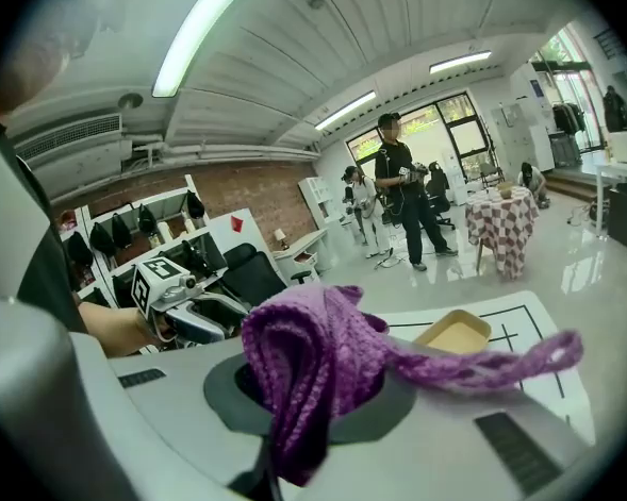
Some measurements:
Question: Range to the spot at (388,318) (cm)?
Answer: That's 46.7 cm.

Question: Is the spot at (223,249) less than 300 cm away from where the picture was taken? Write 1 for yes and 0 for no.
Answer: 1

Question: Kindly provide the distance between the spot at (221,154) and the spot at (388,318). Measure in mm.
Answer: approx 2853 mm

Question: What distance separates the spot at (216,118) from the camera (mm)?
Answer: Around 1712 mm.

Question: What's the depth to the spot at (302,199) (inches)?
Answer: It's 158.0 in away.

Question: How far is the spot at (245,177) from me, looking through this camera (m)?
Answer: That's 2.715 m.

